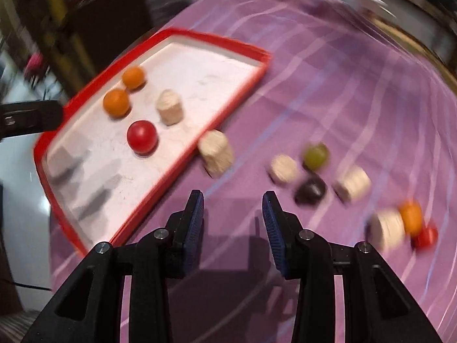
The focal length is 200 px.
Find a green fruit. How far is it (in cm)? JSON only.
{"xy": [315, 155], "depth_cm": 16.4}
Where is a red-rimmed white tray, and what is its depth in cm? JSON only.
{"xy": [218, 42], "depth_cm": 27.3}
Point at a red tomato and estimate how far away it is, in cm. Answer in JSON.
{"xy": [142, 136], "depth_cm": 17.9}
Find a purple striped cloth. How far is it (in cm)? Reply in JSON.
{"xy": [348, 88], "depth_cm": 23.3}
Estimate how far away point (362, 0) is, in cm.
26.9
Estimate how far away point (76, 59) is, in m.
0.854
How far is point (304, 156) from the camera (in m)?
0.172
